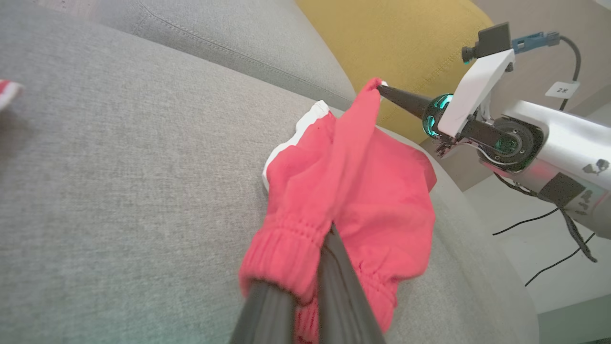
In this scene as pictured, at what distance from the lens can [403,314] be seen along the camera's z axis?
0.204 meters

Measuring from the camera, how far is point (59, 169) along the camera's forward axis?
0.361 ft

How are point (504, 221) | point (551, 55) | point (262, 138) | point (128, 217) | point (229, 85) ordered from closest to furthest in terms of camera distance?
point (128, 217) → point (262, 138) → point (229, 85) → point (551, 55) → point (504, 221)

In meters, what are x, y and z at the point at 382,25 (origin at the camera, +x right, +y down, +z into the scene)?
(0.201, -0.416, 0.603)

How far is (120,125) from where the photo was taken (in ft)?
0.479

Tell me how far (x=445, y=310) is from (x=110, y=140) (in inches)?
13.26

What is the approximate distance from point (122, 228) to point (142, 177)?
0.033m

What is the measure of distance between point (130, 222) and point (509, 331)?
1.544 feet

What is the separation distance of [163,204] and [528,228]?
1.140 metres

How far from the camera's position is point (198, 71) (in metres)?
0.237

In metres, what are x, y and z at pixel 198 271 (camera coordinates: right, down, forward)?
(-0.056, 0.047, 0.121)

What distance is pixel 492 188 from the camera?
0.891m

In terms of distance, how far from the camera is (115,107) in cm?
15.3

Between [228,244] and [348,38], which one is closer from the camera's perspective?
[228,244]

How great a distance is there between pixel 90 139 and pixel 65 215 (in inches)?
1.98

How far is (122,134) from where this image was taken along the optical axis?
0.468ft

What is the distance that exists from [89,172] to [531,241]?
3.903 feet

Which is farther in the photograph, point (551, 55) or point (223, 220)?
point (551, 55)

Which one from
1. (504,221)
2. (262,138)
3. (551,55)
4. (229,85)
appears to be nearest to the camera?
(262,138)

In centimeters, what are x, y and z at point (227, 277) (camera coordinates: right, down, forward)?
(-4.3, 5.3, 12.8)

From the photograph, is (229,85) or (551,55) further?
(551,55)

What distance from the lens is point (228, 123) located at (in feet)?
0.689

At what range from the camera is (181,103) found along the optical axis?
0.193m
